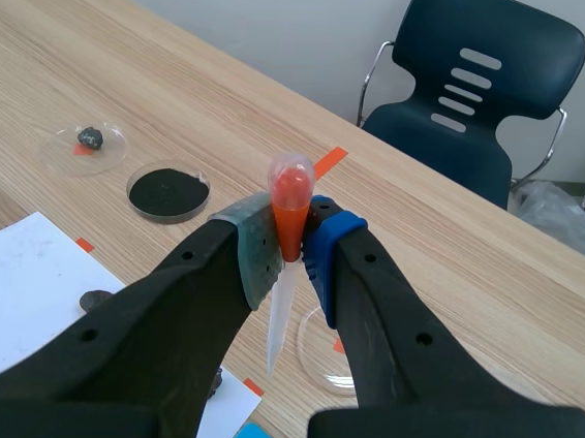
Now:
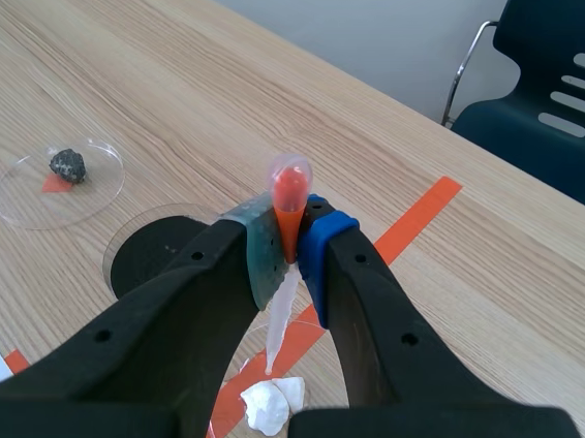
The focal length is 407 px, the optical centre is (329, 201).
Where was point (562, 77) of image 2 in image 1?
[445, 86]
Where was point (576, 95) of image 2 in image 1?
[456, 99]
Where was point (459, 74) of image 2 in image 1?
[366, 82]
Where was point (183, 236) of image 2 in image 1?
[172, 179]
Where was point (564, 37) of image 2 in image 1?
[442, 56]
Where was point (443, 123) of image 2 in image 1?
[358, 121]
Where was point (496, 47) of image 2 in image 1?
[395, 61]
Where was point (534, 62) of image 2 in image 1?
[424, 74]
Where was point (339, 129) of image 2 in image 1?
[269, 117]
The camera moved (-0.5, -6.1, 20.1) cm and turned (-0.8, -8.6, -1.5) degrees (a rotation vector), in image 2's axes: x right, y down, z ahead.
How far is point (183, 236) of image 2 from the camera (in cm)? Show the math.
In image 1: (172, 179)
Lens distortion: small
With the camera's turn undone = (172, 179) rotated by (0.8, 8.6, 1.5) degrees = (239, 171)
Disparity in y = 171 - 236 = -65 px
Pixels from centre = 171 - 201 = -30 px
Depth = (focal length * move down - pixels from centre * move ahead) / disparity = (407 * (-6.1) - (-30) * 20.1) / (-65) = (-2482.7 - (-603)) / (-65) = -1879.7 / (-65) = 28.9 cm
